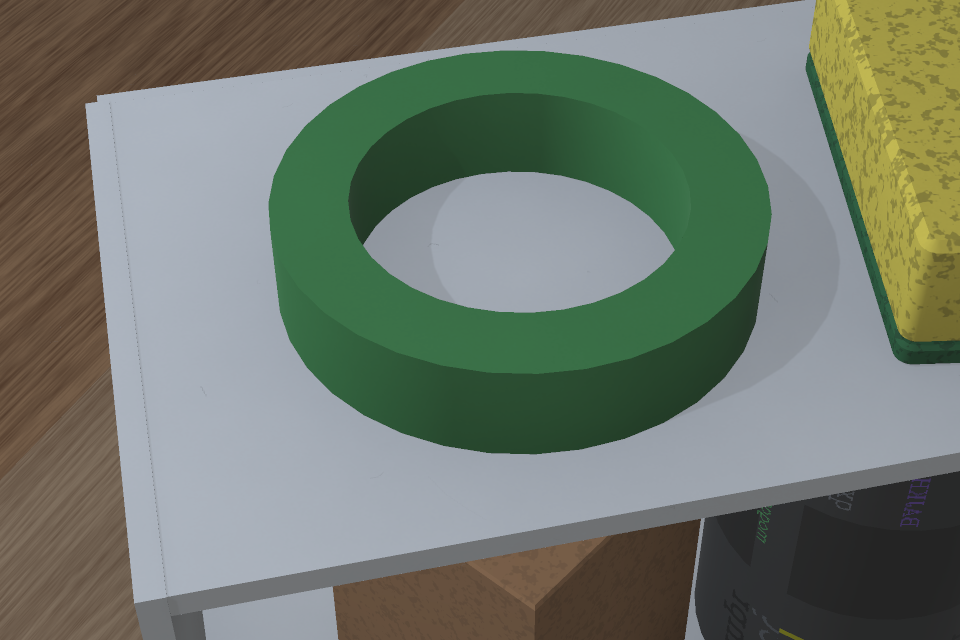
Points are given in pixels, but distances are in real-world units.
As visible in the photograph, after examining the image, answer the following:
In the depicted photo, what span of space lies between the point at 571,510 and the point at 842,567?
0.130m

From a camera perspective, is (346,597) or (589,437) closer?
(589,437)

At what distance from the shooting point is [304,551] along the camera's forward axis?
0.333 m

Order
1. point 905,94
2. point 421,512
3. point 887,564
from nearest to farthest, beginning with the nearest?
point 421,512, point 905,94, point 887,564

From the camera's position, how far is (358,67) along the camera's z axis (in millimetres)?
450

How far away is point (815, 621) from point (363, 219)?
0.565 ft

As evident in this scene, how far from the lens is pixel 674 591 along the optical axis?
486 millimetres

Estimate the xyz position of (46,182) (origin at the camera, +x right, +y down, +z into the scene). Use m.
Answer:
(-0.426, -0.135, 1.656)

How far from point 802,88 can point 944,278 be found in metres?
0.107

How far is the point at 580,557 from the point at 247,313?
0.107 meters

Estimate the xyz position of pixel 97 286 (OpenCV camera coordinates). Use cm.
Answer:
(-35.1, -3.1, 154.7)

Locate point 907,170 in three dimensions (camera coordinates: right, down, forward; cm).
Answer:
(9.2, -3.2, 36.2)

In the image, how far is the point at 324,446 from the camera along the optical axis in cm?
35.2

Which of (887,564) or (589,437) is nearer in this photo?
(589,437)

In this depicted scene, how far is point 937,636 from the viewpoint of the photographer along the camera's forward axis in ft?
1.519

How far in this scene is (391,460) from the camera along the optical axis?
350mm

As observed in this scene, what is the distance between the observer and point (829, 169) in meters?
0.418

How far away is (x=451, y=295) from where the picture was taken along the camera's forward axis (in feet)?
1.265

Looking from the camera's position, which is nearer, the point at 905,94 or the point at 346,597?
the point at 905,94

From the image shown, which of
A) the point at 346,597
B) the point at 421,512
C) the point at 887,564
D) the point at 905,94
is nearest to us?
the point at 421,512

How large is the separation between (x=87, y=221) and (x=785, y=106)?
126.2cm

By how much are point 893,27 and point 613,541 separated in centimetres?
14.5

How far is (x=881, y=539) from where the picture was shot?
0.430 m
